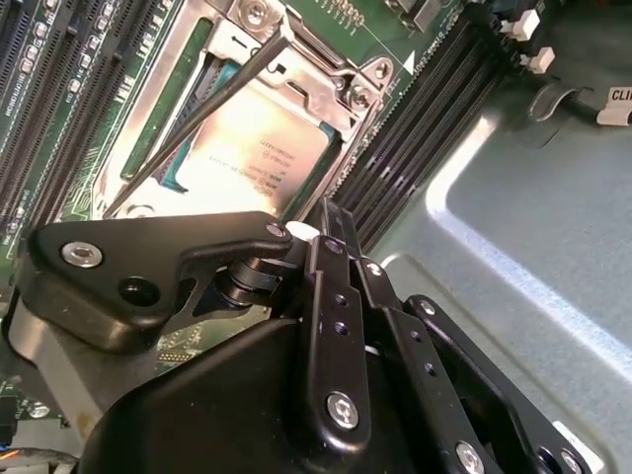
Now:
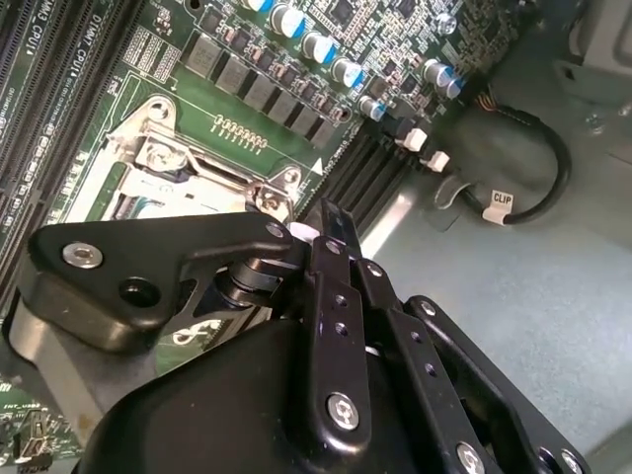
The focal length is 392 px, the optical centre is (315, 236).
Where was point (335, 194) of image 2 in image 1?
[422, 102]
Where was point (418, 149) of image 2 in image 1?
[528, 38]
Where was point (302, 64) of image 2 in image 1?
out of view
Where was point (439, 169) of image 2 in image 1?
[543, 69]
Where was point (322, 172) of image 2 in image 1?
[413, 71]
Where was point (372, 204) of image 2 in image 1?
[458, 120]
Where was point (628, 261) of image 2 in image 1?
out of view
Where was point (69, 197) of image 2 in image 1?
[145, 61]
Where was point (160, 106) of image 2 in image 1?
out of view
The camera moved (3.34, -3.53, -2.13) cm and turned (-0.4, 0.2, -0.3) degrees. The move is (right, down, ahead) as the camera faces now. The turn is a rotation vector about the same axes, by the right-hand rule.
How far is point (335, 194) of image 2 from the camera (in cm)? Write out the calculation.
In image 1: (422, 102)
Lens distortion: small
With the camera's turn undone = (422, 102) rotated by (0.4, -0.2, 0.3) degrees = (421, 100)
Shift in y = 100 - 194 = -94 px
Pixels from centre = 100 - 236 = -136 px
Depth = (focal length * move down - pixels from centre * move ahead) / shift = (392 * (-3.53) - (-136) * (-2.13)) / (-94) = (-1383.76 - 289.68) / (-94) = -1673.44 / (-94) = 17.8 cm
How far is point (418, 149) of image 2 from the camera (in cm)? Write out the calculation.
In image 1: (528, 38)
Lens distortion: small
With the camera's turn undone = (528, 38) rotated by (0.4, -0.2, 0.3) degrees = (528, 36)
Shift in y = 36 - 149 = -113 px
Pixels from centre = 36 - 236 = -200 px
Depth = (focal length * move down - pixels from centre * move ahead) / shift = (392 * (-3.53) - (-200) * (-2.13)) / (-113) = (-1383.76 - 426) / (-113) = -1809.76 / (-113) = 16.0 cm
